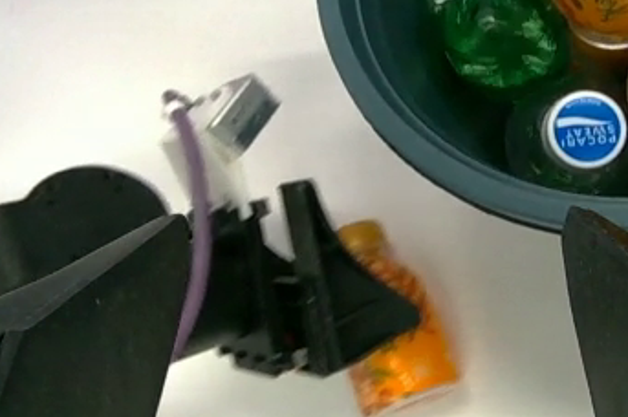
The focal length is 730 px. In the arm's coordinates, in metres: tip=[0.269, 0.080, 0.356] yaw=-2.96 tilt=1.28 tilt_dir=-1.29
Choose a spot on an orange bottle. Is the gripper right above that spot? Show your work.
Orange bottle: pixel (411, 370)
Going straight down, the gripper lands at: (574, 357)
Error right in the picture: about -0.083 m
Error up in the picture: about -0.009 m
Picture right, in the arm's axes = (cos(yaw), sin(yaw)) = (cos(-2.96), sin(-2.96)) = (-0.984, -0.181)
Picture up, in the arm's axes = (-sin(yaw), cos(yaw)) = (0.181, -0.984)
Move = error right * picture right + error up * picture up = -0.083 * (-0.984, -0.181) + (-0.009) * (0.181, -0.984) = (0.080, 0.024) m
Goal = tip + move = (0.269, 0.080) + (0.080, 0.024) = (0.349, 0.104) m
Distance to move = sqrt(0.080^2 + 0.024^2) = 0.084 m
Lined up (within 0.02 m)? 0.084 >= 0.02, so no
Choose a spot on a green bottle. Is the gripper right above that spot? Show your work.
Green bottle: pixel (504, 41)
Going straight down, the gripper lands at: (574, 357)
Error right in the picture: about 0.007 m, ignoring height (the point only appears left of the landing spot because of the viewpoint)
Error up in the picture: about 0.110 m
Picture right, in the arm's axes = (cos(yaw), sin(yaw)) = (cos(-2.96), sin(-2.96)) = (-0.984, -0.181)
Picture up, in the arm's axes = (-sin(yaw), cos(yaw)) = (0.181, -0.984)
Move = error right * picture right + error up * picture up = 0.007 * (-0.984, -0.181) + 0.110 * (0.181, -0.984) = (0.013, -0.110) m
Goal = tip + move = (0.269, 0.080) + (0.013, -0.110) = (0.282, -0.030) m
Distance to move = sqrt(0.013^2 + (-0.110)^2) = 0.111 m
Lined up (within 0.02 m)? 0.111 >= 0.02, so no
